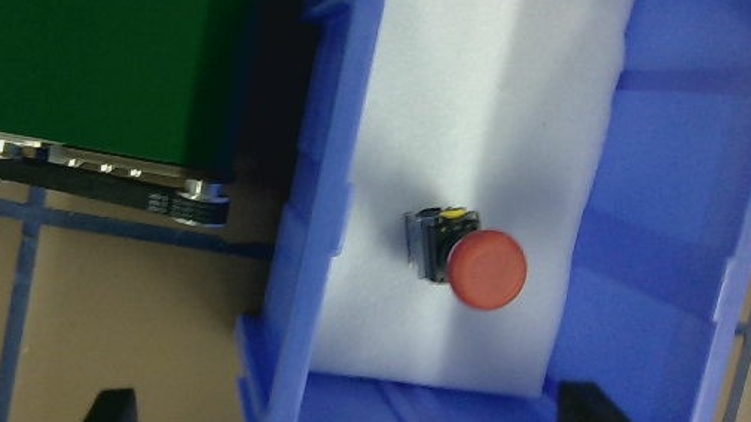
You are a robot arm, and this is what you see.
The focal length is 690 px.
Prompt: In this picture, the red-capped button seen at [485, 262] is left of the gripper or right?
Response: right

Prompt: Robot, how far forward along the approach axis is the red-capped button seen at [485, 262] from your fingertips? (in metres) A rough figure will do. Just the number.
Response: 0.16

